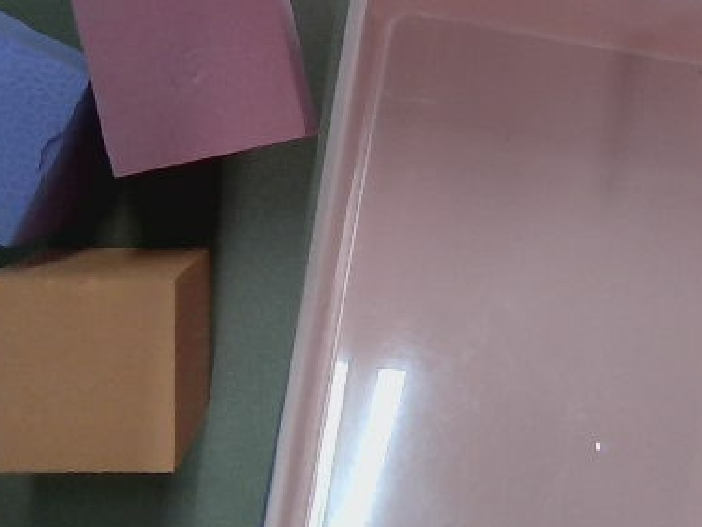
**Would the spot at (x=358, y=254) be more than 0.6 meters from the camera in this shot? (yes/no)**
no

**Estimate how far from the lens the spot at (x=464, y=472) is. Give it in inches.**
about 13.1 inches

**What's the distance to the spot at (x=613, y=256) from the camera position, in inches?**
about 12.5 inches

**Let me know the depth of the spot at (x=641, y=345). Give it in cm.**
about 32.4 centimeters

